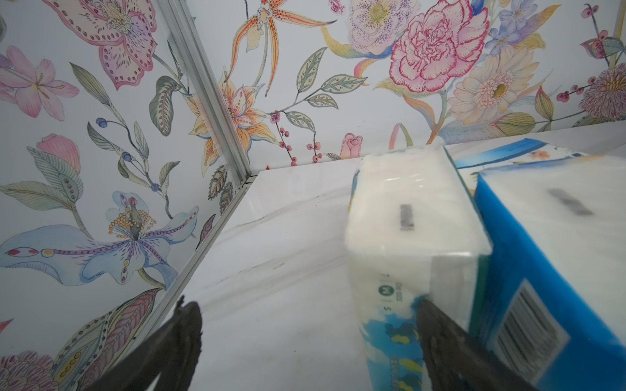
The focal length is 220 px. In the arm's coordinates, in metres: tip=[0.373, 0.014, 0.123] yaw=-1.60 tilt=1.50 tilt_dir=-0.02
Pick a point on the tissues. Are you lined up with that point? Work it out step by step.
Tissues: pixel (413, 209)
Going straight down, the gripper lands: below the image
Gap right in the image ≈ 0.050 m
Gap up in the image ≈ 0.019 m
Image right, in the arm's axes = (cos(yaw), sin(yaw)) = (cos(-1.60), sin(-1.60)) = (-0.029, -1.000)
Image up, in the arm's axes = (-sin(yaw), cos(yaw)) = (1.000, -0.029)
Move = gap right · image right + gap up · image up = 0.050 · (-0.029, -1.000) + 0.019 · (1.000, -0.029) = (0.018, -0.051) m
Target = tip + move = (0.373, 0.014) + (0.018, -0.051) = (0.391, -0.037) m
Length of the move = √(0.018² + (-0.051)²) = 0.054 m
Lined up (within 0.02 m)? 0.054 ≥ 0.02, so no
